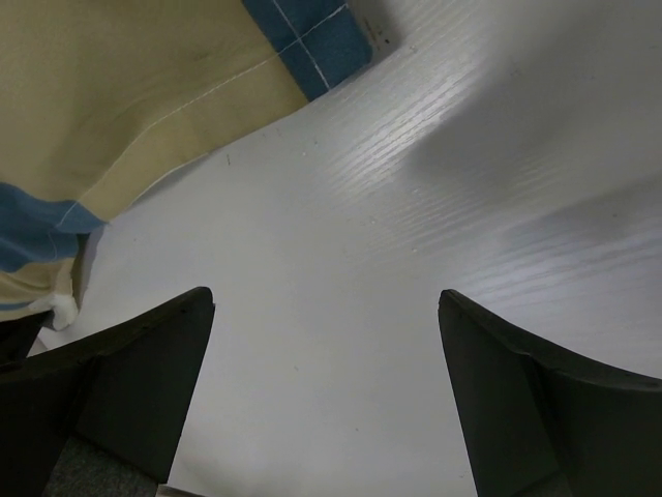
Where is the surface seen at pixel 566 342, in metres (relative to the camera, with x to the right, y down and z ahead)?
(0.098, 0.042, 0.175)

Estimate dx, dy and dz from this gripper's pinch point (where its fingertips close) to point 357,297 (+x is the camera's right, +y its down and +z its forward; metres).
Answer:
(0.016, 0.011, 0.084)

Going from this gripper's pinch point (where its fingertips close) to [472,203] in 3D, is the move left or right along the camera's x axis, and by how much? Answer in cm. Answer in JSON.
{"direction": "right", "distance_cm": 6.1}

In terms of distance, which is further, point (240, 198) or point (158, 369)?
point (240, 198)

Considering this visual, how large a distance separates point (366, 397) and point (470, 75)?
0.209m

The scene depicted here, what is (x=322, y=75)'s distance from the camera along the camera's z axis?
0.498ft

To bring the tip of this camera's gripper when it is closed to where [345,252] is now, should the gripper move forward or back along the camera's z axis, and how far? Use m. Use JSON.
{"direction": "forward", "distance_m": 0.073}

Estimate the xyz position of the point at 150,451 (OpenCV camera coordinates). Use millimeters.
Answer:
(-48, 52, 102)

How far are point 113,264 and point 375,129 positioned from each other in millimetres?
336

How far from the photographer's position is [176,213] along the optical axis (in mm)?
295

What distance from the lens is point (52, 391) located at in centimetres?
6.7

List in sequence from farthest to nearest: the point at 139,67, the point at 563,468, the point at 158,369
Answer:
the point at 139,67
the point at 158,369
the point at 563,468

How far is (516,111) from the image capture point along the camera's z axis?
0.473 feet

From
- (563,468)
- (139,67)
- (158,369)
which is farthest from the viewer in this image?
(139,67)

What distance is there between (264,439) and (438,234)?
12.32 inches

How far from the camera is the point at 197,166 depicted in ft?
0.843

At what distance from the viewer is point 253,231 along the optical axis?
25.7 cm

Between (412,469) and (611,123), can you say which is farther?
(412,469)

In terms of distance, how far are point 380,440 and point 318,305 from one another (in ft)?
0.375

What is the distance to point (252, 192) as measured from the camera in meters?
0.240

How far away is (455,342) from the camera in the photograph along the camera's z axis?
129mm

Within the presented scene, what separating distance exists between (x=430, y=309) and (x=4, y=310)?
45.8cm

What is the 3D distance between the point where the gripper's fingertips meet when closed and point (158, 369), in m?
0.061

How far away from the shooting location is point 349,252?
0.220m

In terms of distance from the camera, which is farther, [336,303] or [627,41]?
[336,303]

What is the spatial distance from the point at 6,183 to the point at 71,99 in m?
0.107

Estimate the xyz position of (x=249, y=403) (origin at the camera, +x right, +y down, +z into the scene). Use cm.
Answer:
(-8.4, 14.7, 37.6)
